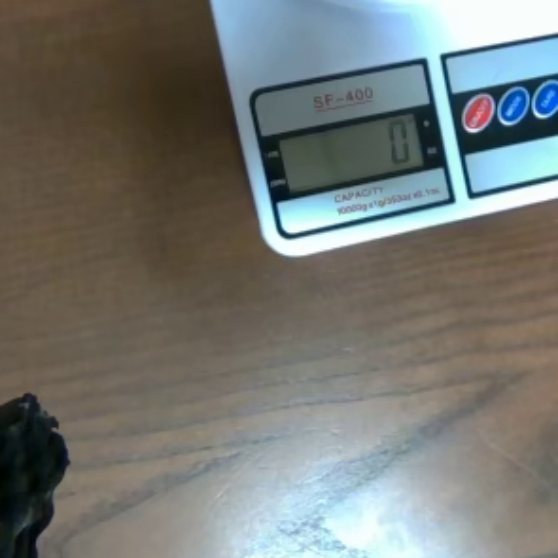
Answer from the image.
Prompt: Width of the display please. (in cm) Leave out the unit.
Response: 1.9

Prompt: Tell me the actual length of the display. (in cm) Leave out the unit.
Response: 5.1

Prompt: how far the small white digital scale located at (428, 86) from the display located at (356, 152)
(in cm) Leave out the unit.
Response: 3.7

